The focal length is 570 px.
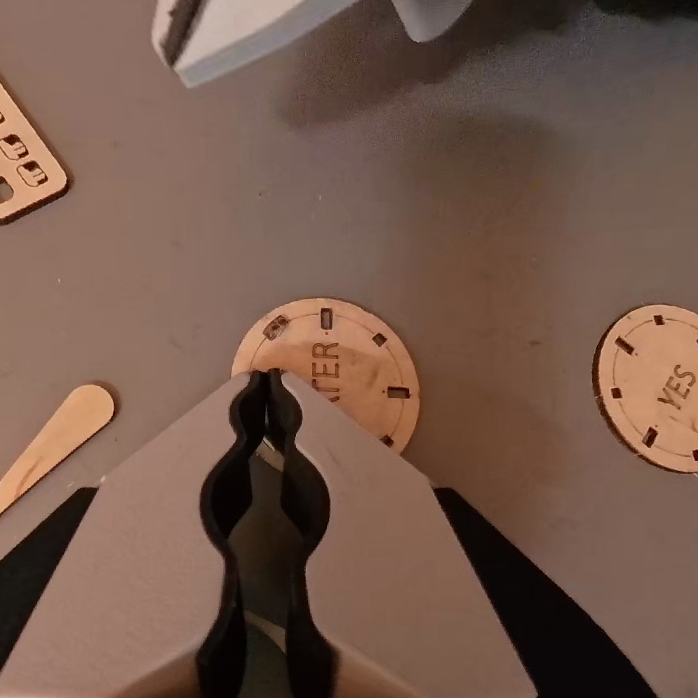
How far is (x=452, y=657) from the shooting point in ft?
0.22

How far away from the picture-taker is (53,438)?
12.9 cm

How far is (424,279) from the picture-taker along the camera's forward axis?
17.8 cm

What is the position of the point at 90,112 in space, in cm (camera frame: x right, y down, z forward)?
(-7.5, -6.5, 16.6)

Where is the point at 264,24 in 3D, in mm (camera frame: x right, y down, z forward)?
(-15, -52, 103)

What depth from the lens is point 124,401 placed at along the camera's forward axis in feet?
0.46

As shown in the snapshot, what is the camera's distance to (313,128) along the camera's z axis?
18.6 centimetres

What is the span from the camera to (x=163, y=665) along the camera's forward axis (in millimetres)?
59

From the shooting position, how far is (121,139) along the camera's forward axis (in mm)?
166

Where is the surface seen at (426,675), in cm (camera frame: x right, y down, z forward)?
(0.9, 3.9, 6.3)

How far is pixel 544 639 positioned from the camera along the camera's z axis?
0.07 metres

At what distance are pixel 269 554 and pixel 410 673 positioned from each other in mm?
79

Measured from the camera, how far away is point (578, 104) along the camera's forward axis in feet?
0.72
